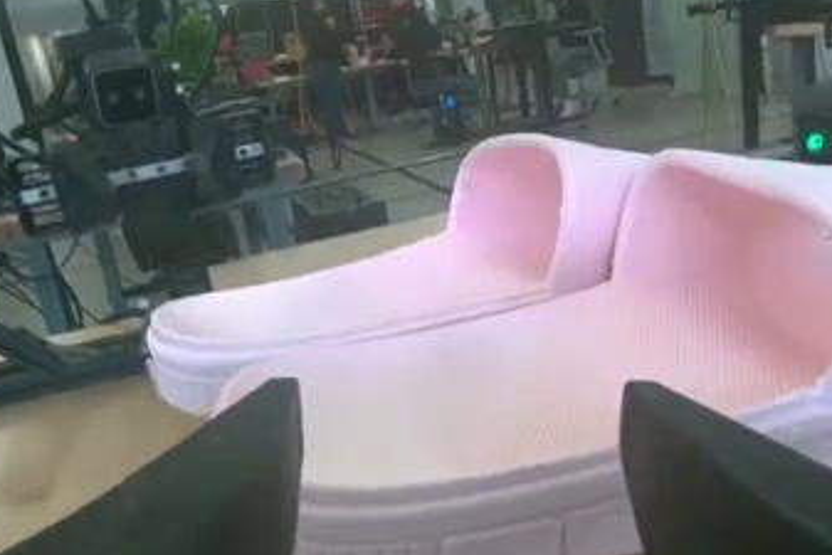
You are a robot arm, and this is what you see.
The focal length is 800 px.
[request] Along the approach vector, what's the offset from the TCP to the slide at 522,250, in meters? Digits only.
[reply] 0.161
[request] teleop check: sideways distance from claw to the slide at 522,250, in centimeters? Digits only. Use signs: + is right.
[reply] +3.3
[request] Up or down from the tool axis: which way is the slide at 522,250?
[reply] down
